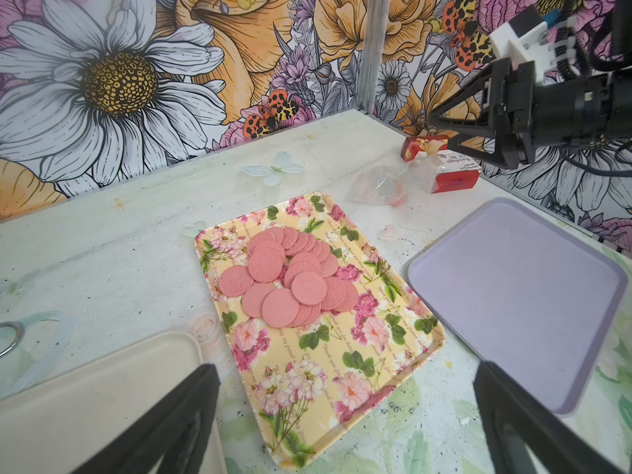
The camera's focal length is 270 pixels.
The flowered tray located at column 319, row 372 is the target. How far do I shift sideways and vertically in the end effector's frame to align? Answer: 3.2 cm to the left; 16.5 cm down
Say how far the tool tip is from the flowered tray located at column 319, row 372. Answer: 20.9 cm
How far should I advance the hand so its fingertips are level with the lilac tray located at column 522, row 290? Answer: 24.0 cm
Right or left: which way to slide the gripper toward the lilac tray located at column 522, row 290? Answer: Right
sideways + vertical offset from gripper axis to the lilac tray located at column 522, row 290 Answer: 24.7 cm to the right; 15.8 cm down
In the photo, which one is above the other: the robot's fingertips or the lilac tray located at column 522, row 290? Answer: The lilac tray located at column 522, row 290
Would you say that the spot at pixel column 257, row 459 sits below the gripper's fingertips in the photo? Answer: Yes
